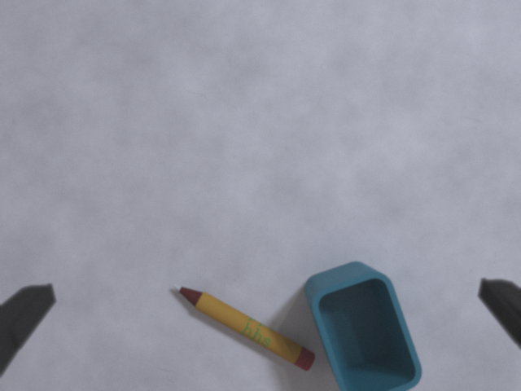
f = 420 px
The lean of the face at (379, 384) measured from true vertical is 0°.
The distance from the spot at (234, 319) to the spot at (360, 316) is 12 cm.
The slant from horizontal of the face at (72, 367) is 0°.
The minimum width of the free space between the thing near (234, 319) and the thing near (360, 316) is 1 cm.
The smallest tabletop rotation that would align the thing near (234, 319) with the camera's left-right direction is 29°.
